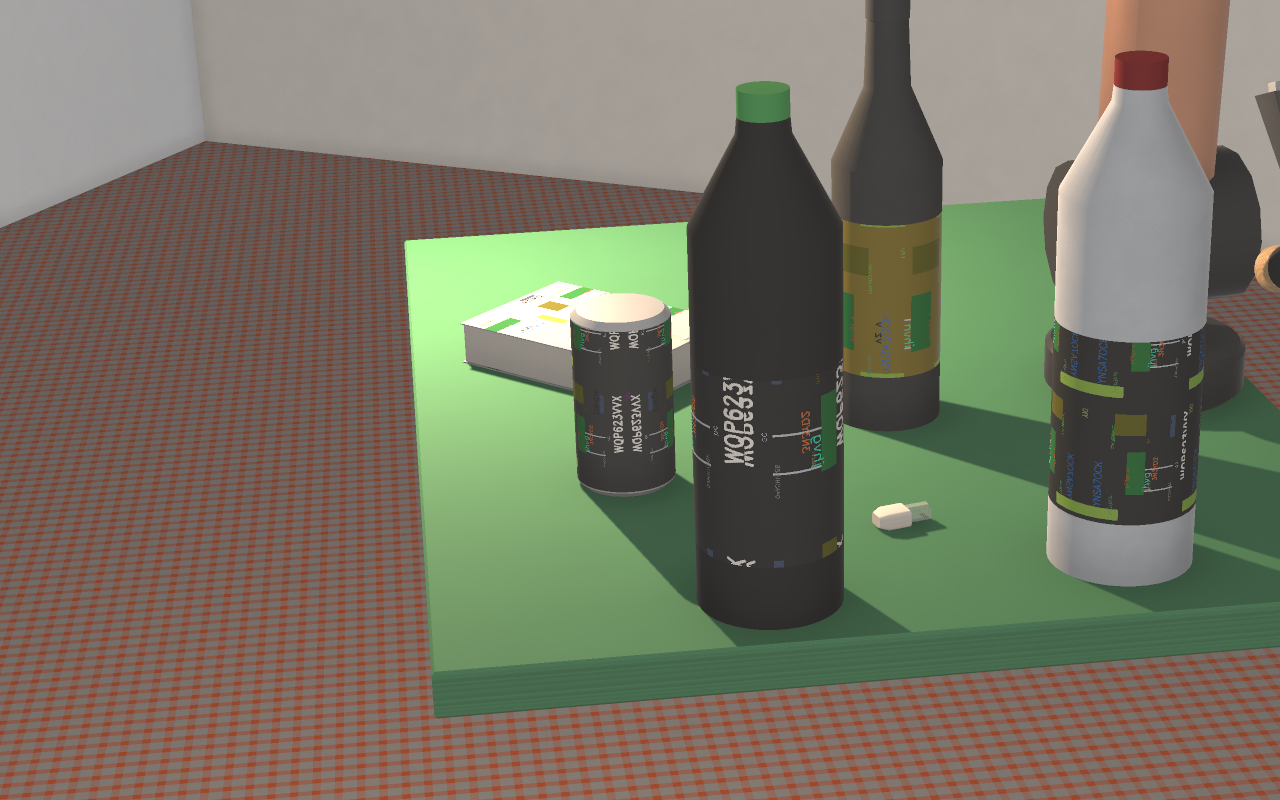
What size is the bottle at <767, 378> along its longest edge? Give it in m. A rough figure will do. 0.3
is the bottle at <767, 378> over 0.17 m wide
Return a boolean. false
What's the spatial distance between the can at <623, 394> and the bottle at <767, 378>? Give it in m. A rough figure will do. 0.2
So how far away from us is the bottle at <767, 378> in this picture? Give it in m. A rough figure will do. 1.3
